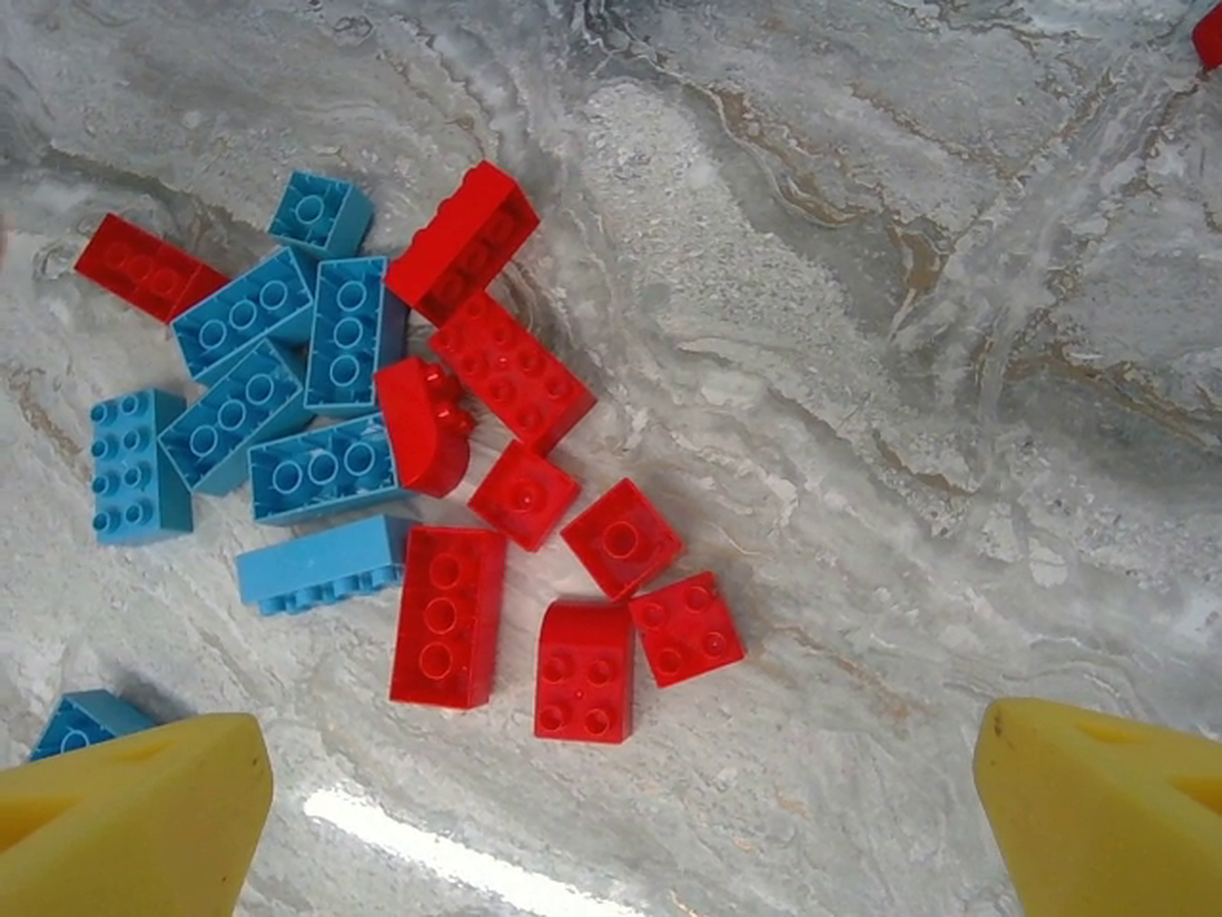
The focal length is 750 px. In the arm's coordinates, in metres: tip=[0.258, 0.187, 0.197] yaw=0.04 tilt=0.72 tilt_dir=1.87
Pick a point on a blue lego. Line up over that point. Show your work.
Blue lego: pixel (333, 564)
Spot straight below the gripper: (733, 678)
Offset right in the picture ≈ -0.141 m
Offset up in the picture ≈ 0.044 m
Picture right, in the arm's axes = (cos(yaw), sin(yaw)) = (cos(0.04), sin(0.04)) = (0.999, 0.040)
Picture up, in the arm's axes = (-sin(yaw), cos(yaw)) = (-0.040, 0.999)
Move = offset right × picture right + offset up × picture up = -0.141 × (0.999, 0.040) + 0.044 × (-0.040, 0.999) = (-0.143, 0.038) m
Target = tip + move = (0.258, 0.187) + (-0.143, 0.038) = (0.115, 0.225) m
Distance to move = √((-0.143)² + 0.038²) = 0.148 m
Lined up to begin with (within 0.02 m)? 0.148 ≥ 0.02, so no
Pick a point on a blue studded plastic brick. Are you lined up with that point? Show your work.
Blue studded plastic brick: pixel (142, 497)
Spot straight below the gripper: (733, 678)
Offset right in the picture ≈ -0.241 m
Offset up in the picture ≈ 0.077 m
Picture right, in the arm's axes = (cos(yaw), sin(yaw)) = (cos(0.04), sin(0.04)) = (0.999, 0.040)
Picture up, in the arm's axes = (-sin(yaw), cos(yaw)) = (-0.040, 0.999)
Move = offset right × picture right + offset up × picture up = -0.241 × (0.999, 0.040) + 0.077 × (-0.040, 0.999) = (-0.244, 0.067) m
Target = tip + move = (0.258, 0.187) + (-0.244, 0.067) = (0.014, 0.254) m
Distance to move = √((-0.244)² + 0.067²) = 0.253 m
Lined up (within 0.02 m)? 0.253 ≥ 0.02, so no
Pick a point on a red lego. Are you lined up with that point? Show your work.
Red lego: pixel (478, 230)
Spot straight below the gripper: (733, 678)
Offset right in the picture ≈ -0.085 m
Offset up in the picture ≈ 0.169 m
Picture right, in the arm's axes = (cos(yaw), sin(yaw)) = (cos(0.04), sin(0.04)) = (0.999, 0.040)
Picture up, in the arm's axes = (-sin(yaw), cos(yaw)) = (-0.040, 0.999)
Move = offset right × picture right + offset up × picture up = -0.085 × (0.999, 0.040) + 0.169 × (-0.040, 0.999) = (-0.092, 0.165) m
Target = tip + move = (0.258, 0.187) + (-0.092, 0.165) = (0.166, 0.352) m
Distance to move = √((-0.092)² + 0.165²) = 0.189 m
Lined up (within 0.02 m)? 0.189 ≥ 0.02, so no
